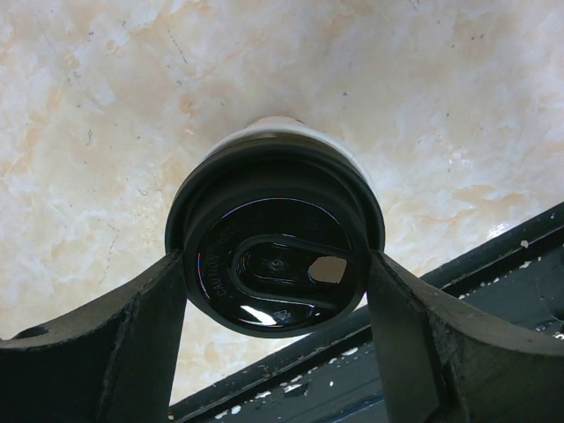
further back: point (211,225) or point (553,33): Point (553,33)
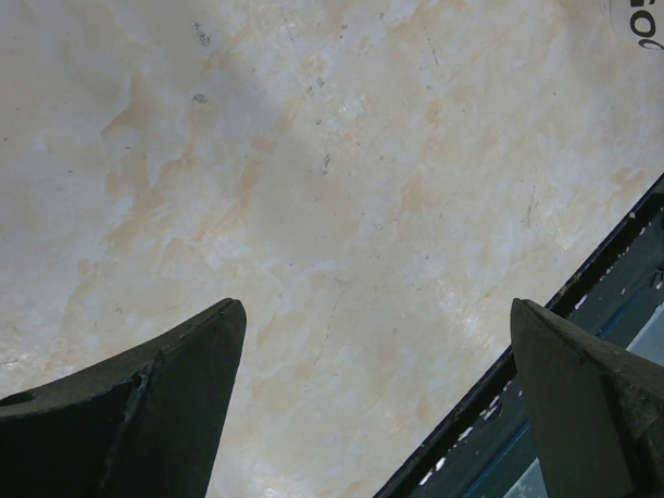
further back: point (328,444) or point (370,50): Point (328,444)
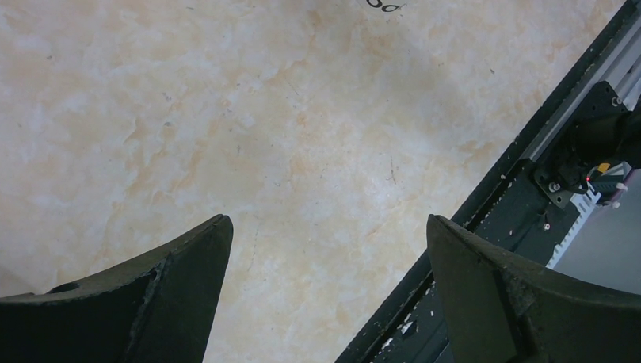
further back: point (251,311) or point (486,51): Point (486,51)
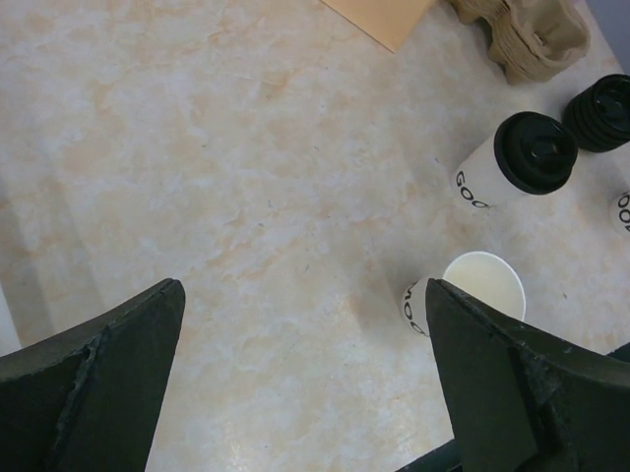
further back: point (166,156) or point (151,441): Point (166,156)
